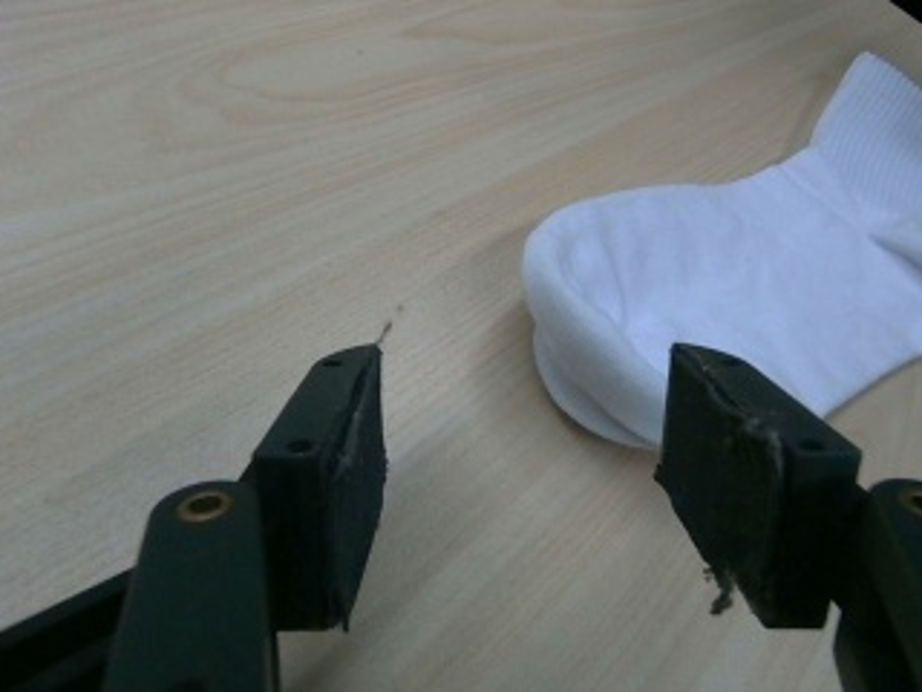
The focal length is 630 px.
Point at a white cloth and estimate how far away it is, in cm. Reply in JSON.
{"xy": [805, 266], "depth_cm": 20.7}
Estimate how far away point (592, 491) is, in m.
0.147
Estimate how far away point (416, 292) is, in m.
0.163
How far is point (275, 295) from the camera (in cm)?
15.0
